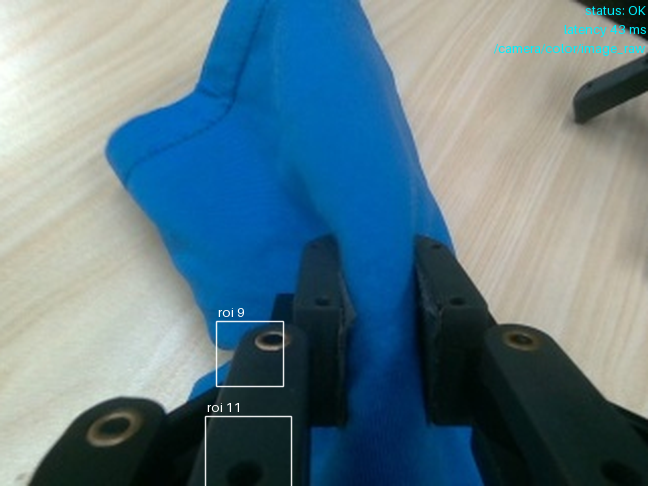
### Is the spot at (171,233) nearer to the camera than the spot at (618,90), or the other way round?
the spot at (171,233)

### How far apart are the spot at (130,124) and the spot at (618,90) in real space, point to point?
24.7 centimetres

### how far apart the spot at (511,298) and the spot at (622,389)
5.5 centimetres

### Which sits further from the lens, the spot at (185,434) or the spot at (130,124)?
the spot at (130,124)

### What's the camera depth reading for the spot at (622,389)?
17.3 centimetres

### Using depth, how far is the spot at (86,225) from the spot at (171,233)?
3.6 centimetres

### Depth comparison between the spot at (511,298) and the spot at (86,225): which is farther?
the spot at (511,298)

